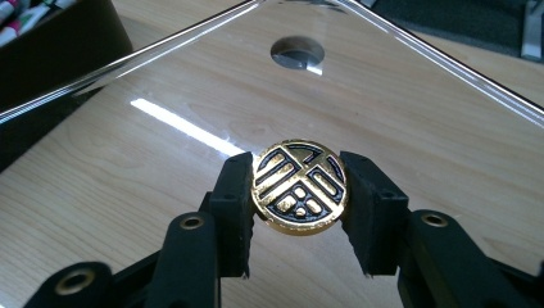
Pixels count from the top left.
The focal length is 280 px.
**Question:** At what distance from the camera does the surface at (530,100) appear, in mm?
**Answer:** roughly 222 millimeters

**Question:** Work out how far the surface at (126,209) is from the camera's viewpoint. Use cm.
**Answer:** roughly 17.4 centimeters

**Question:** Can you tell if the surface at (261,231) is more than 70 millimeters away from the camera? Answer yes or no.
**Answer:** yes

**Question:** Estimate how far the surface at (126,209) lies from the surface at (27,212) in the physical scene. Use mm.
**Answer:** roughly 62 millimeters

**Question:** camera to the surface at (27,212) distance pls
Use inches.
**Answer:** roughly 6.8 inches

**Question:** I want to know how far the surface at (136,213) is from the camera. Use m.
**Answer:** roughly 0.173 meters

